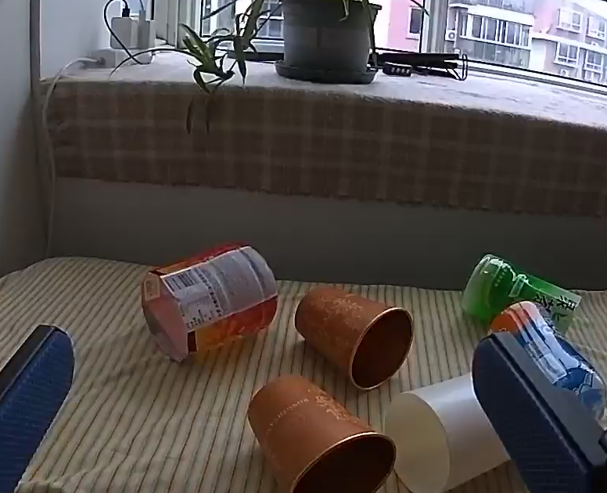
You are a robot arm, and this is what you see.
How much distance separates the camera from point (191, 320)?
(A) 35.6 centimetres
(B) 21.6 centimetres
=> A
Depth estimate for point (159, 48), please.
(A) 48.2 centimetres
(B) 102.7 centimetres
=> B
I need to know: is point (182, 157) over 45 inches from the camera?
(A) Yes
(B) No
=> B
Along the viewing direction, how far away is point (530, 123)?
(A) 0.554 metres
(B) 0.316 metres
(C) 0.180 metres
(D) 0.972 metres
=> A
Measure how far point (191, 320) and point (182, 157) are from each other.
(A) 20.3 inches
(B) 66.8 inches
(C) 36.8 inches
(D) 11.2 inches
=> D
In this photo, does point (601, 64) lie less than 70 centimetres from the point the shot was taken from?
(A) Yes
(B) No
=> B
